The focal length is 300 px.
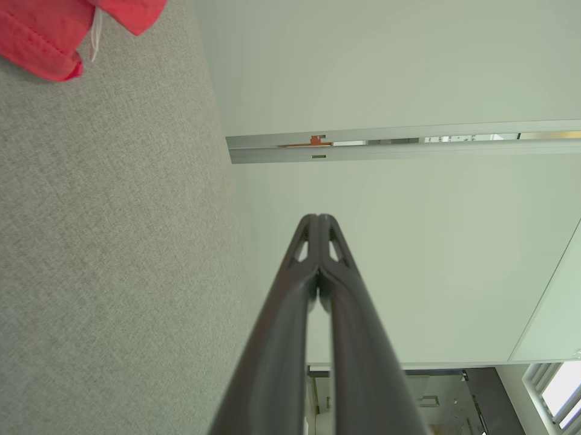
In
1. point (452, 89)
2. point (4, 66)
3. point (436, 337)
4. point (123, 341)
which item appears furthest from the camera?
point (436, 337)

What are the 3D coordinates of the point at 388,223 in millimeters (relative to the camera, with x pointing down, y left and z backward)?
(17, -288, -846)

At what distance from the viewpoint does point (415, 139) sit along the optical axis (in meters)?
0.705

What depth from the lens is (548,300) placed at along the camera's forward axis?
0.959 meters

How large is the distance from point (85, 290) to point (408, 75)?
681 millimetres

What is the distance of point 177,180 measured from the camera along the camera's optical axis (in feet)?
0.921

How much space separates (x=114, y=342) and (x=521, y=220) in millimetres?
978

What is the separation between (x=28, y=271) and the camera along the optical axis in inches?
5.97

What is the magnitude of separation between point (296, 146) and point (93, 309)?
2.029 feet

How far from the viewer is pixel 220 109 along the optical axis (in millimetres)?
711

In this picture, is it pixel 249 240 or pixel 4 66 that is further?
pixel 249 240

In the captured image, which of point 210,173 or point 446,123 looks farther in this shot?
point 446,123

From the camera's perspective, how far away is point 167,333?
10.26 inches

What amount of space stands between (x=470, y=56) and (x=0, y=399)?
804mm

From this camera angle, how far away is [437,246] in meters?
0.873

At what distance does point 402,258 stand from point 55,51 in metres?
0.928

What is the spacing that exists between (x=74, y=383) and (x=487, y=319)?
1.237m

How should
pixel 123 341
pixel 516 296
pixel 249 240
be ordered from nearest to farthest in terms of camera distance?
pixel 123 341 → pixel 249 240 → pixel 516 296

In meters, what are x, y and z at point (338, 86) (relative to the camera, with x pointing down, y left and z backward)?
(-0.297, -0.111, -0.649)

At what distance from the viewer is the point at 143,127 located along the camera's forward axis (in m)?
0.234

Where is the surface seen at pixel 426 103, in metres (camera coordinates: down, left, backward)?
(-0.263, -0.313, -0.647)

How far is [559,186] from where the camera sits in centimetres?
72.3

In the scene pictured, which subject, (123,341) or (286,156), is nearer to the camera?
(123,341)
